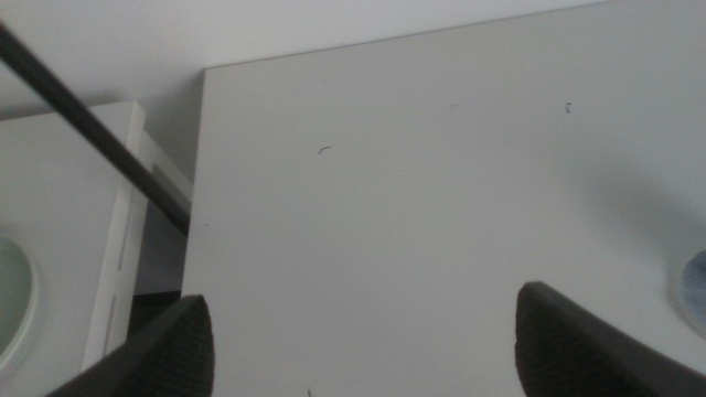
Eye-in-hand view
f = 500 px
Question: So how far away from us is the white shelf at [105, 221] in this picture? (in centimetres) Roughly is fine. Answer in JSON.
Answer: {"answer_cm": 52}

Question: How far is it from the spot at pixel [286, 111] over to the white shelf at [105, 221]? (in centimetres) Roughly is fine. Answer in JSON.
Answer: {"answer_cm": 22}

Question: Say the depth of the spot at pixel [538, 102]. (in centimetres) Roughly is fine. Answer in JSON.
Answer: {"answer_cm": 52}

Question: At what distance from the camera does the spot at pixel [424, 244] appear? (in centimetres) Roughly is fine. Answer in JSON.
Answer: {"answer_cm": 46}

